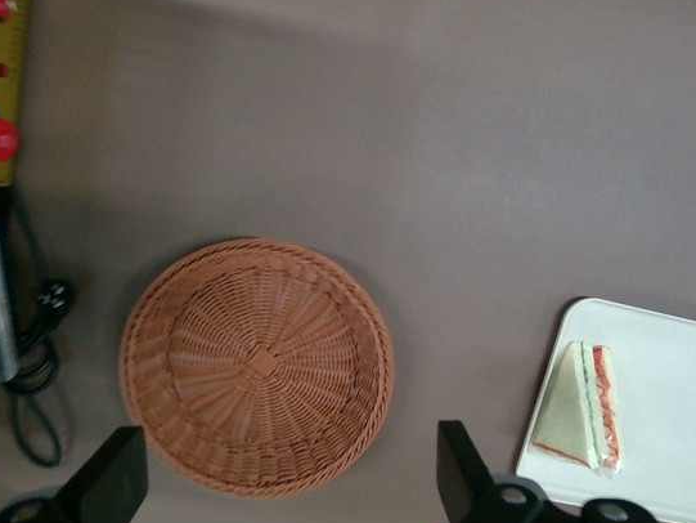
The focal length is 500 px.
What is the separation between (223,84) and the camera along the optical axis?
0.54 metres

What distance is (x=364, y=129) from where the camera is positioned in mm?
552

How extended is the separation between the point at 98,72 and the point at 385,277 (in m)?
0.38

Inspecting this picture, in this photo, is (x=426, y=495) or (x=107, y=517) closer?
(x=107, y=517)

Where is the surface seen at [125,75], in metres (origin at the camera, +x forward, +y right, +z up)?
(0.537, -0.238, 0.199)

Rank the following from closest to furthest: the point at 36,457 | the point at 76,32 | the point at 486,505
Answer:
the point at 486,505
the point at 76,32
the point at 36,457

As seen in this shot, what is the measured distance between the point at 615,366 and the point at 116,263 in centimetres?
60.7

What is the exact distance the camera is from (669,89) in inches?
21.72

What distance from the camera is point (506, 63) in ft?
1.78

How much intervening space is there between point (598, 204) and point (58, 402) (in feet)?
2.22

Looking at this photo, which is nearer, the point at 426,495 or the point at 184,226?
the point at 184,226

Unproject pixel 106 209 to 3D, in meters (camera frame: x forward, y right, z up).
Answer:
(0.559, -0.268, 0.058)

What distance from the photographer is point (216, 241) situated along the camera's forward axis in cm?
56.8

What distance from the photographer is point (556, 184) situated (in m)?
0.57

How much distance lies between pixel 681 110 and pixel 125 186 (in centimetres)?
63.3

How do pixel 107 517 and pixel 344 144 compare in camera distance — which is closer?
pixel 107 517

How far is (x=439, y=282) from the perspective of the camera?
1.913 ft

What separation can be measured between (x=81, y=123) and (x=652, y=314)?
69.5cm

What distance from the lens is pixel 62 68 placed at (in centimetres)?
53.4

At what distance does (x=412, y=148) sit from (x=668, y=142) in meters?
0.30

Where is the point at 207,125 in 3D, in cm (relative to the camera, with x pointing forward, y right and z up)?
(54.7, -15.3, 14.8)

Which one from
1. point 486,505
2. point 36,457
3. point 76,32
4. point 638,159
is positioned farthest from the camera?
point 36,457

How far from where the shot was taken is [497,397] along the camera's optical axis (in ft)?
2.00
